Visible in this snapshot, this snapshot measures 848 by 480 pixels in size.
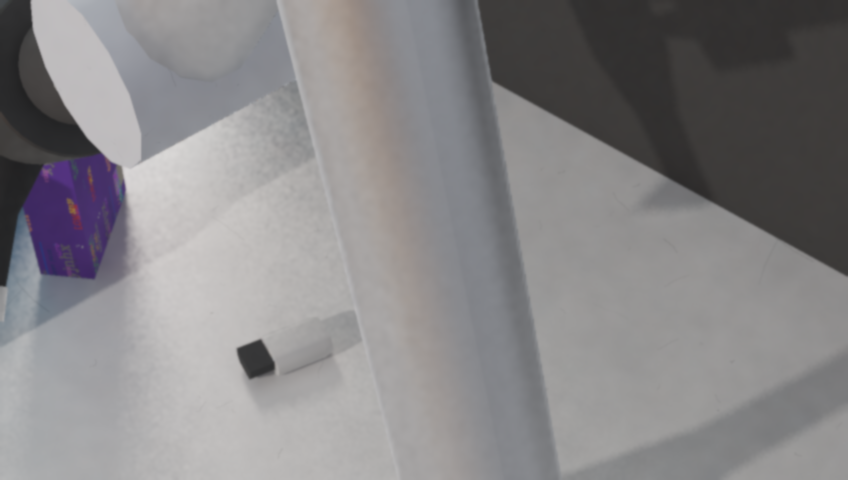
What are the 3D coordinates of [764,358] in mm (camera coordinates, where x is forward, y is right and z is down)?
(1097, 220, 77)

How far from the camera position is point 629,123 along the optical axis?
47.40 inches

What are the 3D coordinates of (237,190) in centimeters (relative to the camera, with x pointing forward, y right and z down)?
(120.6, -13.3, -3.5)

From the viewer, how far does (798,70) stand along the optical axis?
106.5 cm

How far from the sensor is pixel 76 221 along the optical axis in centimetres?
110.8

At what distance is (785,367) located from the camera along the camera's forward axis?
1.09m

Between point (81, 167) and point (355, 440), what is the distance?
0.25 meters

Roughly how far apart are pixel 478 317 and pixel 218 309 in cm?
60.9

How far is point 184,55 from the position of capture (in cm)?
60.5

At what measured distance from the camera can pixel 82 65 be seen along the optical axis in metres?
0.64

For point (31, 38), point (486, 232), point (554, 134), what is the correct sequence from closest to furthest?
point (486, 232)
point (31, 38)
point (554, 134)

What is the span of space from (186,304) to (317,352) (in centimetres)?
10.5

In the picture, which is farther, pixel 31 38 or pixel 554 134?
pixel 554 134

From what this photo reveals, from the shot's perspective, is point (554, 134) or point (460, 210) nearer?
point (460, 210)

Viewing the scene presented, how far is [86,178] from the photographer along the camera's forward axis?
1.11m

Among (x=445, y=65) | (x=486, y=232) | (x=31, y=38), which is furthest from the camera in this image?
(x=31, y=38)

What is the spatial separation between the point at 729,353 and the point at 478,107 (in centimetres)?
62.9

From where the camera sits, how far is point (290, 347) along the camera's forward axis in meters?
1.08

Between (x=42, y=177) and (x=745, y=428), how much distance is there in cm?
47.1

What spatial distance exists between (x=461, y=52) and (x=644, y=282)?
66.7 centimetres

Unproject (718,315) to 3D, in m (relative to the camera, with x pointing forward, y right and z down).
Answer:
(1.123, 0.195, 0.050)

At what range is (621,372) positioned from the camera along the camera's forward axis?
1.09 m
